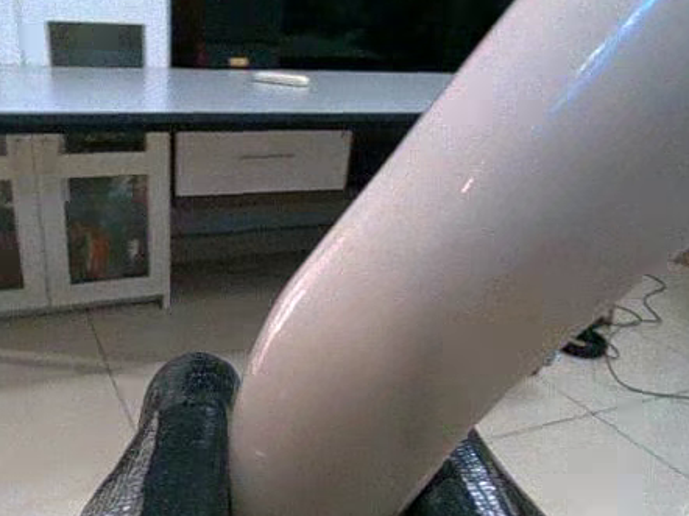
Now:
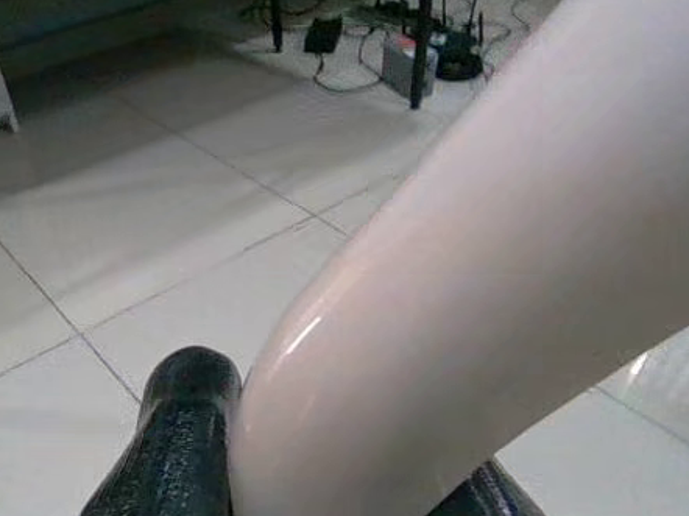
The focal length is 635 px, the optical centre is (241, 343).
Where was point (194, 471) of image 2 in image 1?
on the gripper
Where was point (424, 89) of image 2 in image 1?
[545, 358]
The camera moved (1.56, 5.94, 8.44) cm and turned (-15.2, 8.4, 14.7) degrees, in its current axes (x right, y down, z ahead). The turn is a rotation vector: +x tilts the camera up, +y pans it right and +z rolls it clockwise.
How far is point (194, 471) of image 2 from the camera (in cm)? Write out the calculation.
In image 1: it moves with the camera, so can't triangulate
Estimated depth ≈ 6.3 cm
